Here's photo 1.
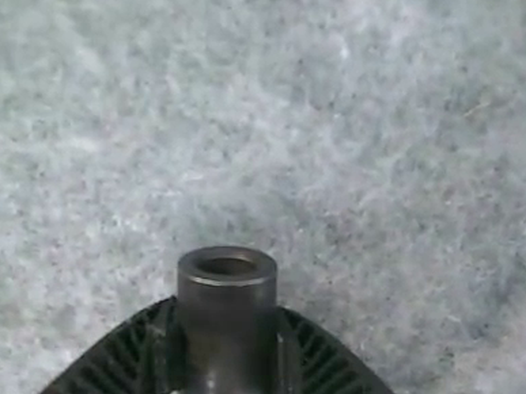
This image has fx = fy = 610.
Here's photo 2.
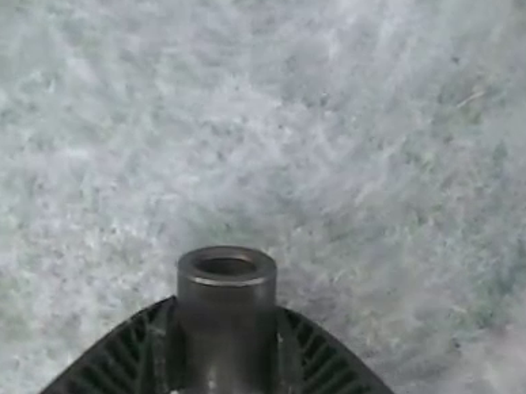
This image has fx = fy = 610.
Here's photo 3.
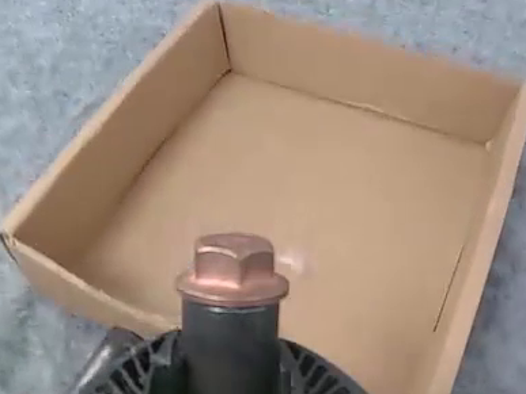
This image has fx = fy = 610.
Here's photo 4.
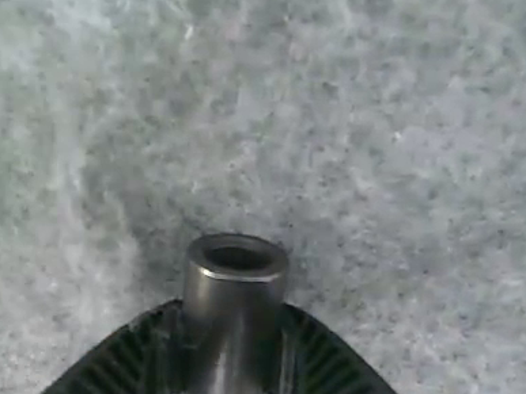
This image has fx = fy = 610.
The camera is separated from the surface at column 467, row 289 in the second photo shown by 132 mm.
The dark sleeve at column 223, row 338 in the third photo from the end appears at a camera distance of 112 mm.
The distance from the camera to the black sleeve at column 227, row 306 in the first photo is 109 mm.
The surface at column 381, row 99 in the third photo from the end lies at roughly 127 mm from the camera.
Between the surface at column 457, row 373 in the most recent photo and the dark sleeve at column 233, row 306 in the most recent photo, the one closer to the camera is the dark sleeve at column 233, row 306 in the most recent photo.
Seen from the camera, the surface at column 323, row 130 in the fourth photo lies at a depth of 116 mm.
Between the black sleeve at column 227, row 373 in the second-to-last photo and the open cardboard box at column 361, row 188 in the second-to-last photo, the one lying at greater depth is the open cardboard box.
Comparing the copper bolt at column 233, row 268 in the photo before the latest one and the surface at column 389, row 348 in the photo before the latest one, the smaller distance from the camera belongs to the copper bolt at column 233, row 268 in the photo before the latest one.
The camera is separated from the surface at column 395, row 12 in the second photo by 124 mm.
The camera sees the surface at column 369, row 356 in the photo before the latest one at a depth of 228 mm.
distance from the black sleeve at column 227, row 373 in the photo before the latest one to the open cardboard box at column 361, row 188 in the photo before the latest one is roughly 174 mm
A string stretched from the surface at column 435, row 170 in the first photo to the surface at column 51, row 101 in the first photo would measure 80 mm.
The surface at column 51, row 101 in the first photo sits 124 mm from the camera.
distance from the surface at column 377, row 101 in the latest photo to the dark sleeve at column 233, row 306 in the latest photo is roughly 46 mm
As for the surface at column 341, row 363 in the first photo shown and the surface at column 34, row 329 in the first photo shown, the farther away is the surface at column 34, row 329 in the first photo shown.
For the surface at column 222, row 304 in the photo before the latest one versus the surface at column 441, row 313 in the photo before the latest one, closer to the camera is the surface at column 222, row 304 in the photo before the latest one.
